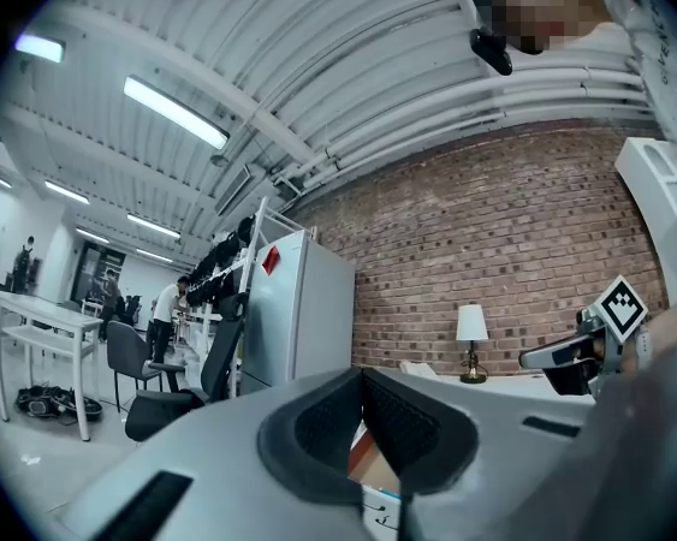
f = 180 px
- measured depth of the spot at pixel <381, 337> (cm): 113
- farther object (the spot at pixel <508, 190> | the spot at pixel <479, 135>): spot at pixel <479, 135>
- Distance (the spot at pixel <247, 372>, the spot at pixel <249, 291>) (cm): 53
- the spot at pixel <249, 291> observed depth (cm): 120
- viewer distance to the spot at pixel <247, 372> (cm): 97
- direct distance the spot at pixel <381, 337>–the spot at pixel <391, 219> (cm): 90
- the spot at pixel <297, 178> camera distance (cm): 192
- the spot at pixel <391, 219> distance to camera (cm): 137
